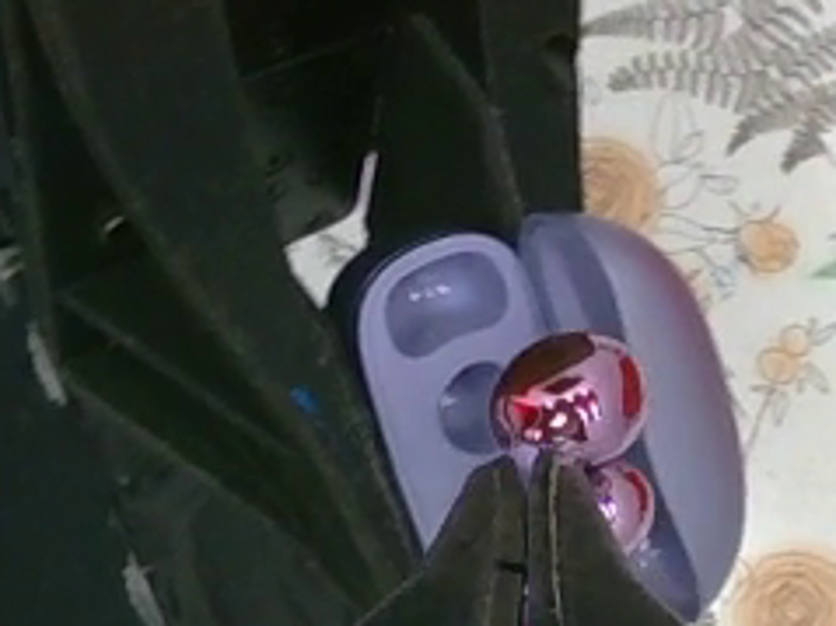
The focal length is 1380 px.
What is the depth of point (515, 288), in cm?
19.2
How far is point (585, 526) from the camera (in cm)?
12.1
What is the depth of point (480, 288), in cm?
19.3
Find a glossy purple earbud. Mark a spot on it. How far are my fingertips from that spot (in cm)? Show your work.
Where the fingertips would meet: at (530, 493), depth ≈ 14.9 cm
Glossy purple earbud: at (568, 396), depth ≈ 15.1 cm
Forward = object depth − fingertip depth = 15.1 − 14.9 = 0.2 cm
Right of the fingertips ≈ 0.4 cm
Down from the fingertips ≈ -1.0 cm
Distance = √(forward² + right² + down²) = √(0.2² + 0.4² + (-1.0)²) = 1.1 cm
